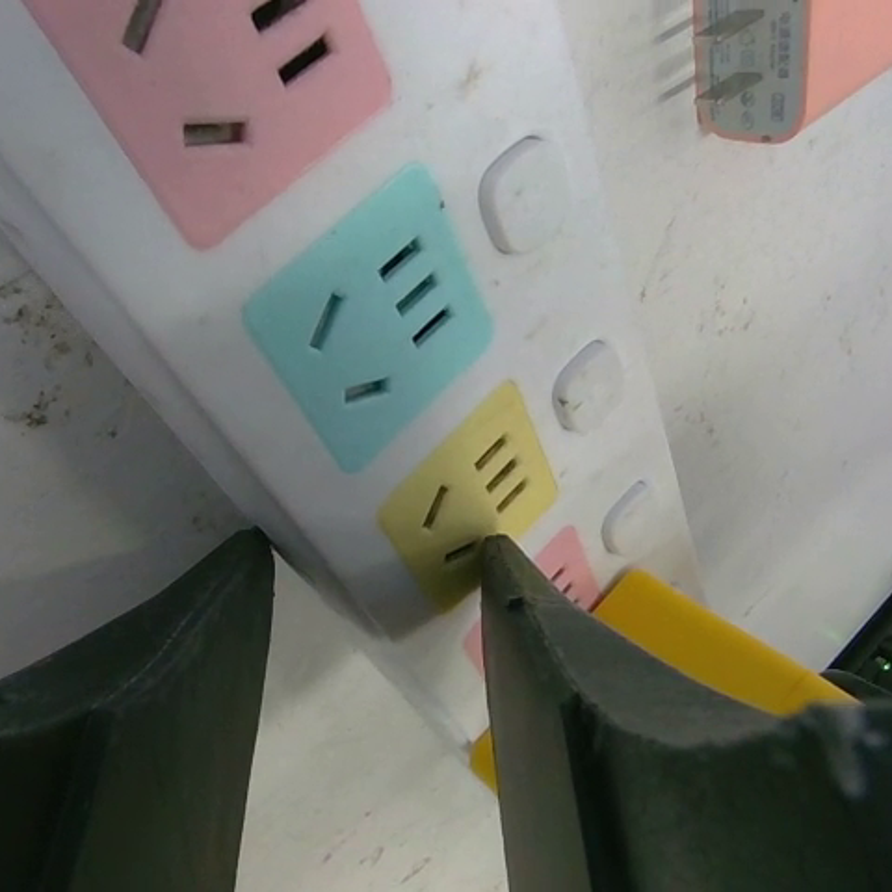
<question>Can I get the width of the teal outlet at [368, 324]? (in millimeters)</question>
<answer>I'd estimate 33 mm.</answer>
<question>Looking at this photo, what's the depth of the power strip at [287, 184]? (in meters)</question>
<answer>About 0.098 m from the camera.</answer>
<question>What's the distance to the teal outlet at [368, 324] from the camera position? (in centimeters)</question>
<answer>It's roughly 11.3 cm from the lens.</answer>
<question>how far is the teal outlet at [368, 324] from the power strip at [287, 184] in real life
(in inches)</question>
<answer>It comes to 0.9 in.</answer>
